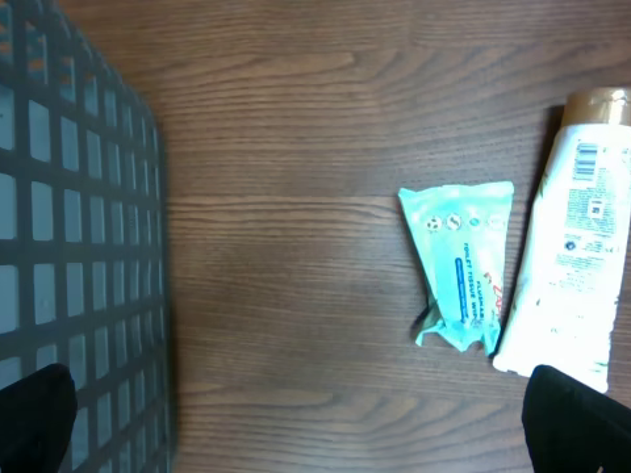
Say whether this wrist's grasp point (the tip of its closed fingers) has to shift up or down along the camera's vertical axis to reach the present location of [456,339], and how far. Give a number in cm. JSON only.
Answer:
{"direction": "down", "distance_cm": 4.4}

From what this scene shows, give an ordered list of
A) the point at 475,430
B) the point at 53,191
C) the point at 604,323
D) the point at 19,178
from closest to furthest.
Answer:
the point at 19,178, the point at 53,191, the point at 604,323, the point at 475,430

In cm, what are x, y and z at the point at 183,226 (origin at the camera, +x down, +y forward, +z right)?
(-0.9, 37.1, -11.7)

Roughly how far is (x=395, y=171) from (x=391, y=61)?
9.3cm

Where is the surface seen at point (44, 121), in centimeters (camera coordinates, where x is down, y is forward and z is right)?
(-5.3, 19.0, -12.6)

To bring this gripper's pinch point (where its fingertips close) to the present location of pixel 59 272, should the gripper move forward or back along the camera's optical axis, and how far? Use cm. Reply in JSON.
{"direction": "forward", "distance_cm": 10.0}

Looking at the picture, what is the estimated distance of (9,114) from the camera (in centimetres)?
16.6

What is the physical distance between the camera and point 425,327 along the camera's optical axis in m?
0.339

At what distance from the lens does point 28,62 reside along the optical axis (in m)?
0.180

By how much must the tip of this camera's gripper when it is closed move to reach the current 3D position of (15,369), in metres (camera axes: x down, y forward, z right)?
(0.018, 0.065, -0.112)

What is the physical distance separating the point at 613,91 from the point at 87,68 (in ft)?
1.106

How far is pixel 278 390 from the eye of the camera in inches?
14.13

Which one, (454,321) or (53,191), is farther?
(454,321)

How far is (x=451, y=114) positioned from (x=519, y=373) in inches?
8.20

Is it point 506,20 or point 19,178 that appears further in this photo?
point 506,20

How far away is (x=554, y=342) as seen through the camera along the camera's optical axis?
1.040 feet

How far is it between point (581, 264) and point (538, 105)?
129 mm

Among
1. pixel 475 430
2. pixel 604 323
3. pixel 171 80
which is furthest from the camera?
pixel 171 80

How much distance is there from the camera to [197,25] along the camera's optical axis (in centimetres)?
37.6

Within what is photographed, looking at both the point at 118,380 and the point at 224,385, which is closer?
the point at 118,380

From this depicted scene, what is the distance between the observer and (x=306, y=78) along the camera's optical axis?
36.5 centimetres

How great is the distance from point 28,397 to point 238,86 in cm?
33.9

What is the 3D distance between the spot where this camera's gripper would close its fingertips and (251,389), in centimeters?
28.7

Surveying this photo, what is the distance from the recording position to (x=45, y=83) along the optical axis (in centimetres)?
19.2

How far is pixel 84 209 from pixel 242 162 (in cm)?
16.4

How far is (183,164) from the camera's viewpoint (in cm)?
37.3

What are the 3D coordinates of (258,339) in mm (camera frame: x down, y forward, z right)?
(88, 362, -49)
